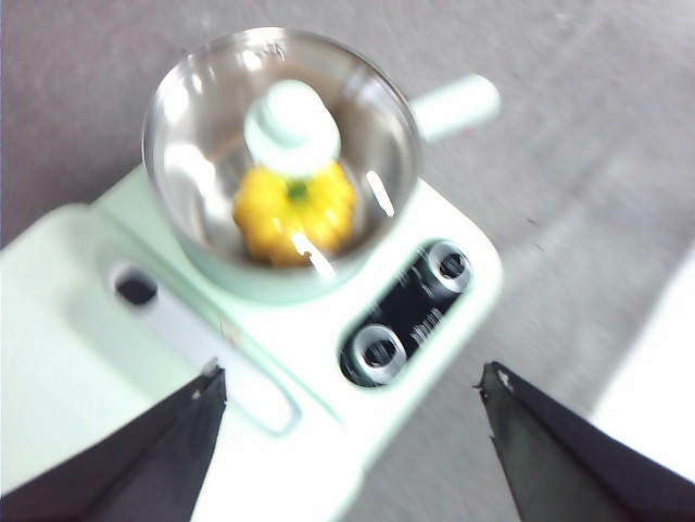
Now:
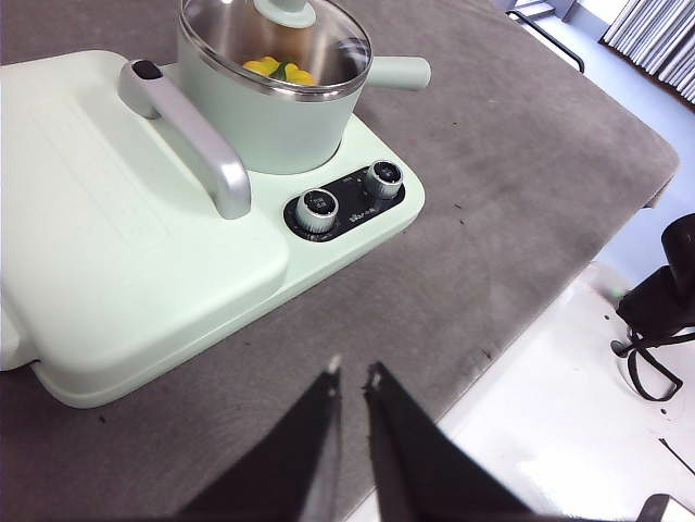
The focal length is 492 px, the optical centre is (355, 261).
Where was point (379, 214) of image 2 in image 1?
[447, 314]
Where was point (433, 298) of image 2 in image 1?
[515, 370]
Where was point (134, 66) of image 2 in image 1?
[120, 290]
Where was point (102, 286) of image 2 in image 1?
out of view
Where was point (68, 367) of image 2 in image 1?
out of view
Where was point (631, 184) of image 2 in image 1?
out of view
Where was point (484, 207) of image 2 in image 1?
[564, 210]
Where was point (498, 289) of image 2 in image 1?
[589, 333]
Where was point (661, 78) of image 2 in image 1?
out of view
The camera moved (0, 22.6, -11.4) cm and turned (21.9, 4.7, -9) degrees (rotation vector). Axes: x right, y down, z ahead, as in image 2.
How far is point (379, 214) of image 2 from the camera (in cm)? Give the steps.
In image 1: (447, 314)
Lens distortion: small
With the camera's turn undone = (447, 314) rotated by (-21.9, -4.7, 9) degrees = (388, 533)
Shift in y = 533 - 214 = 319 px
Pixels from centre = 533 - 261 = 272 px
Depth = (focal length · move down - pixels from centre · move ahead) / shift = (492 · 22.6 - 272 · (-11.4)) / 319 = (11119.2 - (-3100.8)) / 319 = 14220 / 319 = 44.6 cm
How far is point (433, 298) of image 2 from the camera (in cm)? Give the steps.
In image 1: (515, 370)
Lens distortion: small
With the camera's turn undone = (515, 370) rotated by (-21.9, -4.7, 9) degrees = (459, 618)
Shift in y = 618 - 298 = 320 px
Pixels from centre = 618 - 261 = 357 px
Depth = (focal length · move down - pixels from centre · move ahead) / shift = (492 · 22.6 - 357 · (-11.4)) / 320 = (11119.2 - (-4069.8)) / 320 = 15189 / 320 = 47.5 cm
